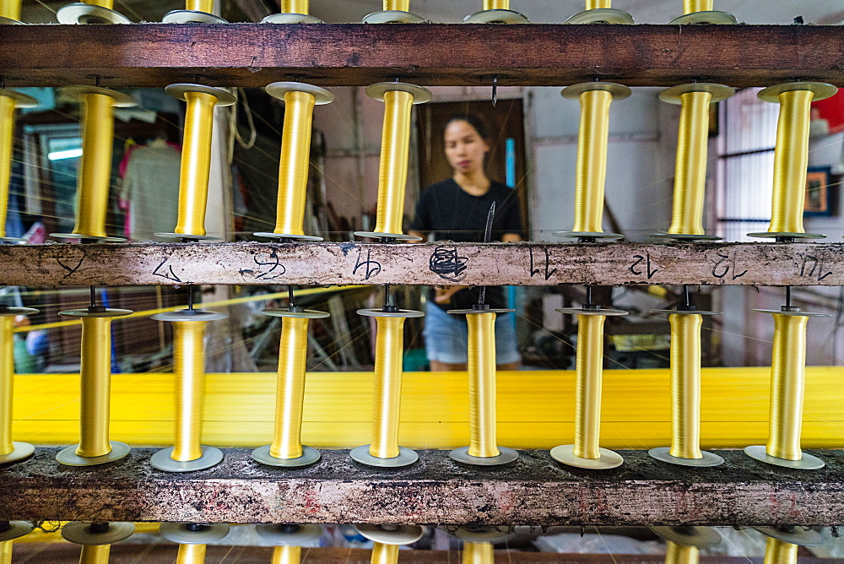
Input: Quick check: width of the woman?
Output: 0.41 m
Input: How wide does the black t-shirt measure?
Output: 0.41 m
